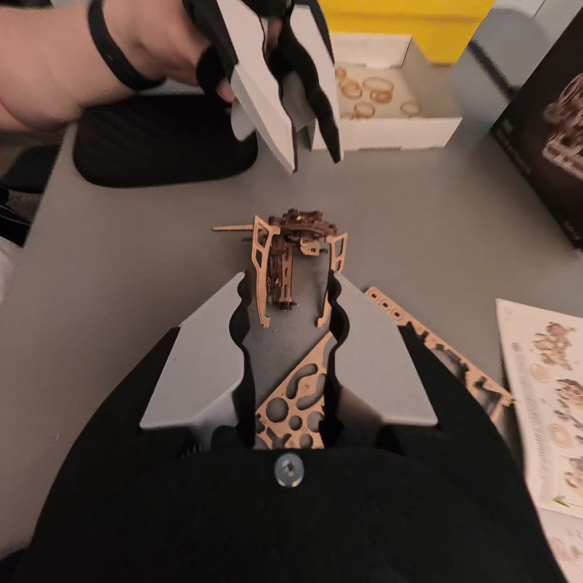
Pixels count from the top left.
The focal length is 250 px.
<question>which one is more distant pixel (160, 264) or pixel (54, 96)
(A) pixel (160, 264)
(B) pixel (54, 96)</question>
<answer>B</answer>
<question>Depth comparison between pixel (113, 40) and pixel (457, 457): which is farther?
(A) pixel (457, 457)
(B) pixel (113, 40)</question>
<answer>B</answer>
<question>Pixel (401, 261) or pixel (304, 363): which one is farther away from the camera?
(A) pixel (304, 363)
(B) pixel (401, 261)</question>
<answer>B</answer>
